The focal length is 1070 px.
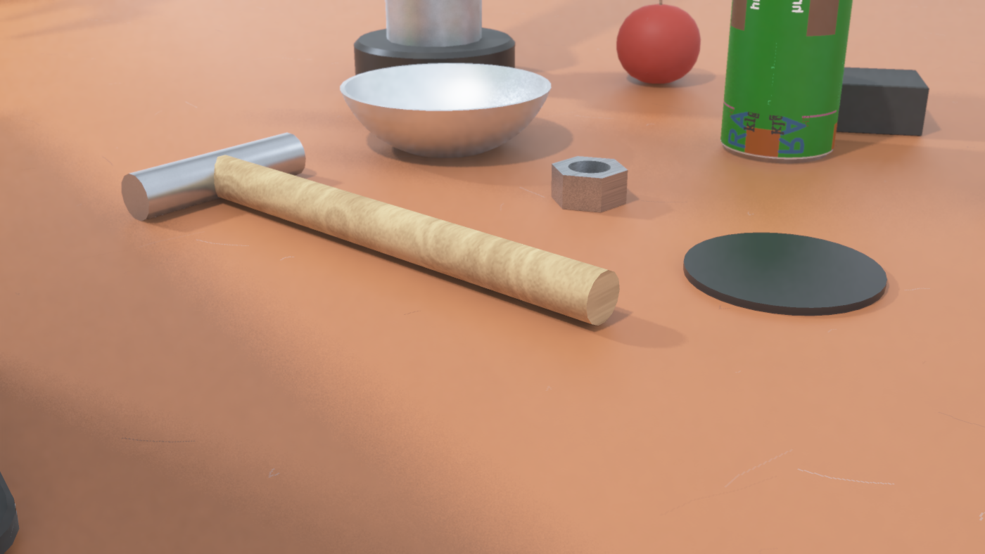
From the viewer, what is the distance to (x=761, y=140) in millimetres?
682

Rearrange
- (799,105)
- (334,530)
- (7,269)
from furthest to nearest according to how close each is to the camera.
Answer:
(799,105) > (7,269) > (334,530)

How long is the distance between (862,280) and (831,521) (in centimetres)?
19.5

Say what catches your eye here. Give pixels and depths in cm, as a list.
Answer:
- hammer (371, 225): 52.9 cm
- bowl (445, 94): 77.3 cm

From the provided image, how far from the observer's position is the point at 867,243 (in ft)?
1.822

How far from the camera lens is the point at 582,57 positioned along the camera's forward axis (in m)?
1.002

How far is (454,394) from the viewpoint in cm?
40.9

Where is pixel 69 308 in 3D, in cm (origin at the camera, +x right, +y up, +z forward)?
(-19.1, -1.4, 48.2)

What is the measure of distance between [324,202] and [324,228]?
0.014 meters

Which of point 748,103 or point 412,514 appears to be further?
point 748,103

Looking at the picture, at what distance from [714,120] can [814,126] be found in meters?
0.120

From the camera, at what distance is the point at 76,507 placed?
0.341 m

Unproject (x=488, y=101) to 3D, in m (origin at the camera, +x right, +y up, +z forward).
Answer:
(-0.003, 0.126, 0.764)

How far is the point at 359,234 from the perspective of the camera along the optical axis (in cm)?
53.6

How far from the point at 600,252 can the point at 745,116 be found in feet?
0.648

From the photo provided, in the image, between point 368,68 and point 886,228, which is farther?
point 368,68

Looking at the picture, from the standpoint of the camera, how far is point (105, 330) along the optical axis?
461mm

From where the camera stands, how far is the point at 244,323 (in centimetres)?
46.8
